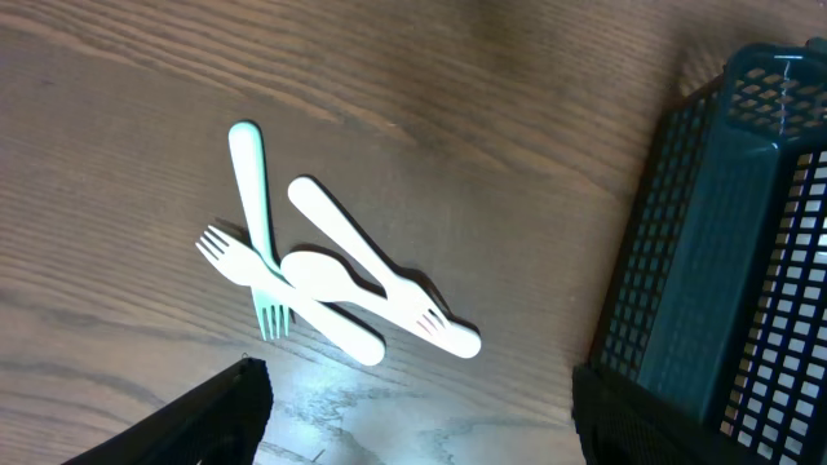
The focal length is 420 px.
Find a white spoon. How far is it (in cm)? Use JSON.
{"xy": [317, 275], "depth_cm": 30.9}
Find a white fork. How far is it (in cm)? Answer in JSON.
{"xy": [234, 258], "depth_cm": 30.0}
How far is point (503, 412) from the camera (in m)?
0.325
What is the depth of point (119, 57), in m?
0.311
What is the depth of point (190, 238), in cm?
31.4
